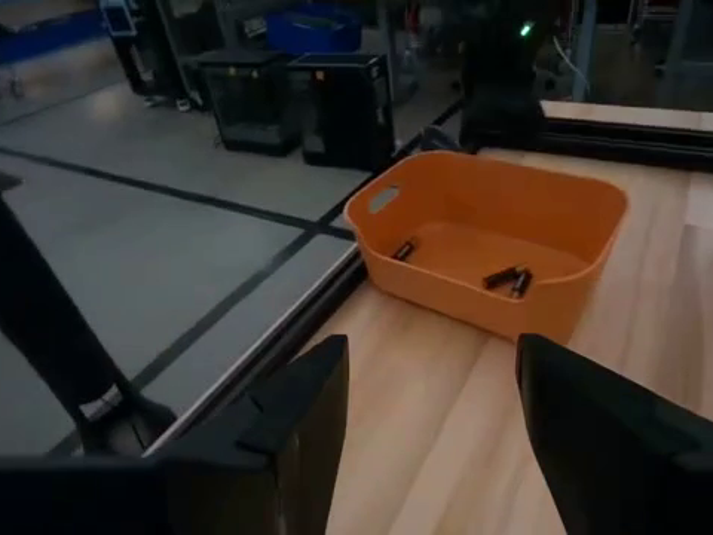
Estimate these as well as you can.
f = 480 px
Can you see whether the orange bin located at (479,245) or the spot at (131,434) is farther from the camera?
the spot at (131,434)
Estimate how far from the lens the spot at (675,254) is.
about 0.4 m
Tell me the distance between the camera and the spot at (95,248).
about 2.3 m
